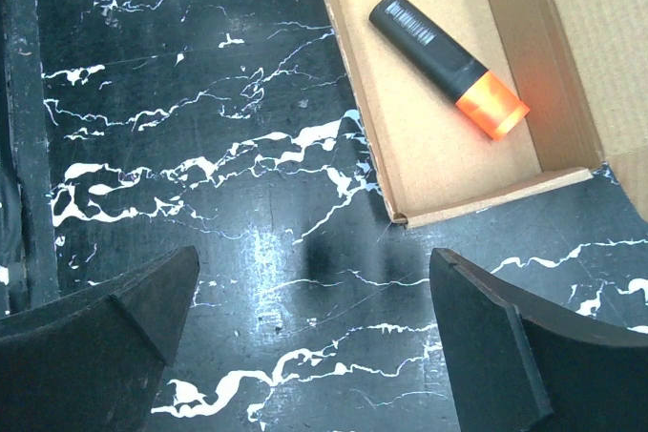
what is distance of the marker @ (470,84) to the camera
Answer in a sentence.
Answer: It's 229 mm away.
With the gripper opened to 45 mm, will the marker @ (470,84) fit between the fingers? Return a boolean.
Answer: True
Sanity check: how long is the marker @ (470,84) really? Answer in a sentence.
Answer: It's about 104 mm long.
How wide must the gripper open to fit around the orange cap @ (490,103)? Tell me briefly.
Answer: Somewhere near 32 mm.
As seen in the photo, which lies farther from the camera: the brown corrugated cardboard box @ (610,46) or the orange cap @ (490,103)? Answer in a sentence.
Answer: It would be the orange cap.
